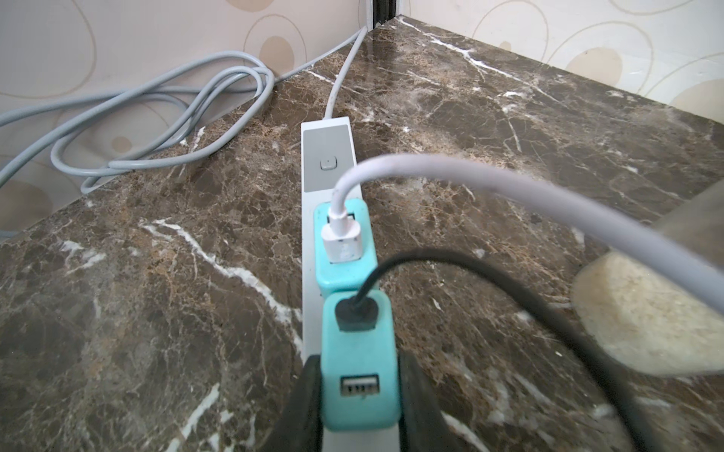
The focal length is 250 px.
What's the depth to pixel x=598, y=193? Approximately 20.7 cm.
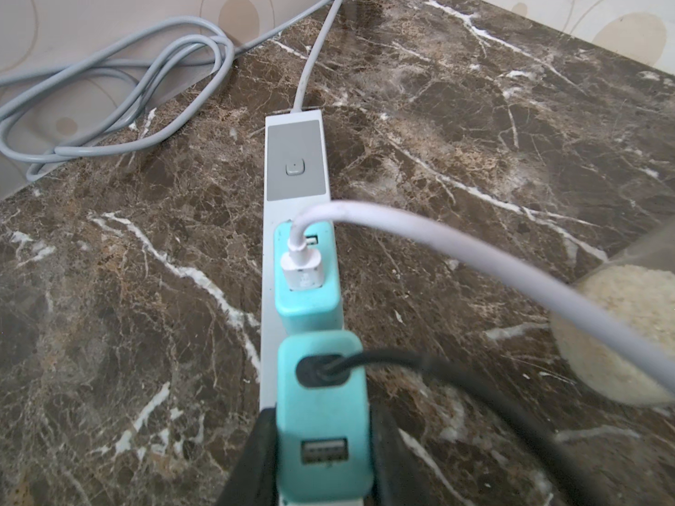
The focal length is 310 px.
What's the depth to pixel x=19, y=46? Approximately 25.3 cm.
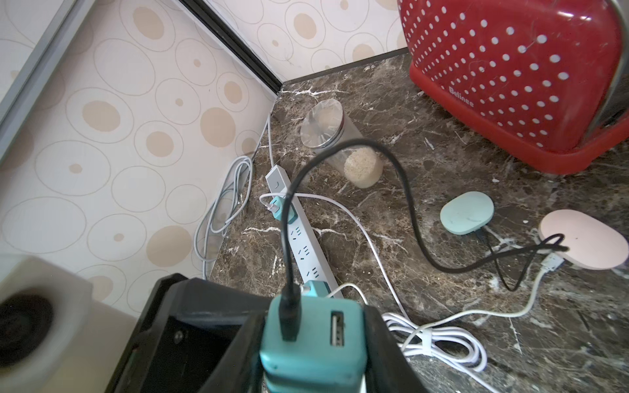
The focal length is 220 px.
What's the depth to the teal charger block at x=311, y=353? Approximately 7.8 cm.
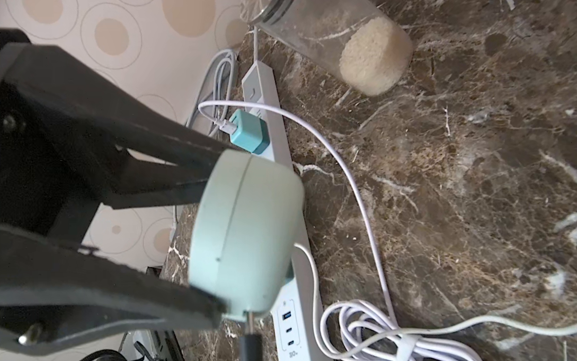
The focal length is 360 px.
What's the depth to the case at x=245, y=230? Approximately 8.7 cm.
